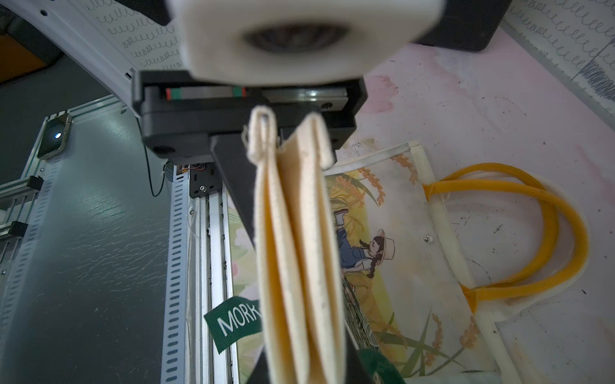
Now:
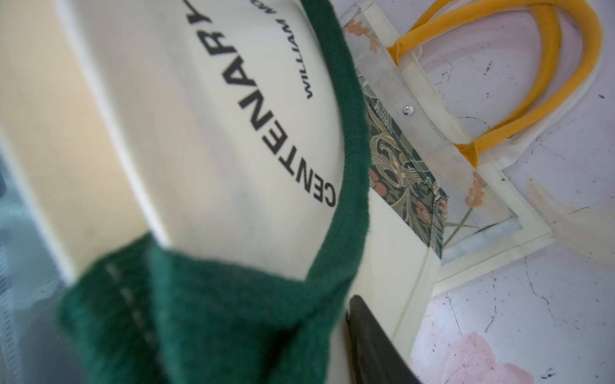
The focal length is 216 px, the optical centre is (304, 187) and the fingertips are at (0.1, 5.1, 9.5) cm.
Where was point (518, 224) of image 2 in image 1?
[499, 379]
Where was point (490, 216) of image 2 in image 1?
[478, 362]
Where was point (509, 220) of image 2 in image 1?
[492, 373]
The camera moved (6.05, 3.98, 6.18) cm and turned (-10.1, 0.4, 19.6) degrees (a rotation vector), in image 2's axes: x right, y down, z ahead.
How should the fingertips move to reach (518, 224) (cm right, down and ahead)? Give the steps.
Same point in image 1: (499, 379)
Lens distortion: small, but non-square pixels can throw off triangulation
Depth ≈ 21.4 cm
Right of the camera ≈ 21.3 cm
Down from the camera ≈ 3.4 cm
Offset = (right, down, depth) - fingertips = (21.3, 3.4, 21.4) - (0.1, 5.1, 9.5) = (21.2, -1.7, 11.9) cm
Between the fingers? no
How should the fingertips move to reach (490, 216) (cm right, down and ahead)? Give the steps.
Same point in image 1: (478, 362)
Lens distortion: small, but non-square pixels can throw off triangulation
Depth ≈ 22.1 cm
Right of the camera ≈ 19.2 cm
Down from the camera ≈ 2.8 cm
Offset = (right, down, depth) - fingertips = (19.2, 2.8, 22.1) - (0.1, 5.1, 9.5) = (19.1, -2.3, 12.6) cm
Between the fingers? no
